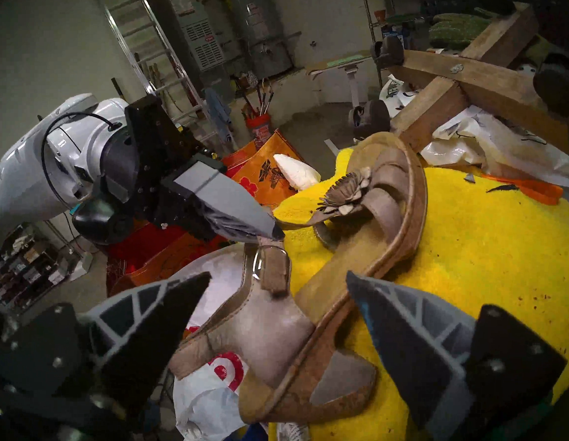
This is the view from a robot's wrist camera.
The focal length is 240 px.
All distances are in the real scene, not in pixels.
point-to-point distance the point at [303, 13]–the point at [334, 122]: 1.50 meters
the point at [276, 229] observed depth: 0.15 meters
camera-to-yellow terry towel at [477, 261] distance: 0.17 meters
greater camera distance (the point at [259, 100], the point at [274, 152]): the point at [259, 100]
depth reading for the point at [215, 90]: 2.77 meters
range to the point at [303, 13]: 2.66 meters
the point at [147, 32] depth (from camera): 2.08 meters
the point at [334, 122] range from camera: 2.78 meters
